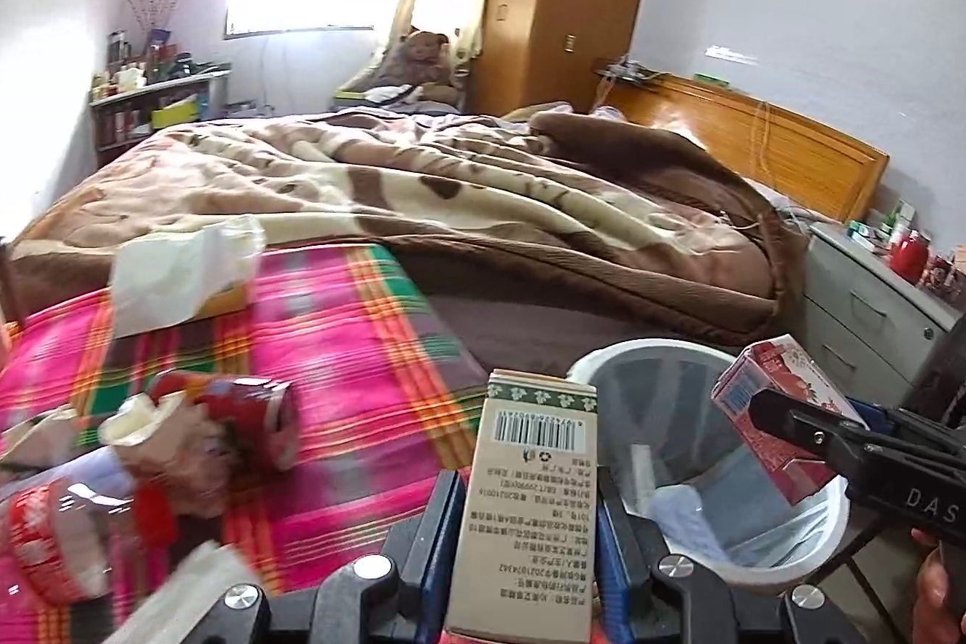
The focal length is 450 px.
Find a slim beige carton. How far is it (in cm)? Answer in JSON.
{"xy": [529, 506], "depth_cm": 9.7}
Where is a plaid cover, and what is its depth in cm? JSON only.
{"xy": [383, 338], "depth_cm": 32.8}
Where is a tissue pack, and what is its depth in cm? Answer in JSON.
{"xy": [179, 273], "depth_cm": 27.5}
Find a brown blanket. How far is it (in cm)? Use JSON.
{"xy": [493, 192], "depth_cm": 70.7}
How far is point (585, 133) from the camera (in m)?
1.112
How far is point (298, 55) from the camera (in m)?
1.815
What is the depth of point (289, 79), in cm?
187.6
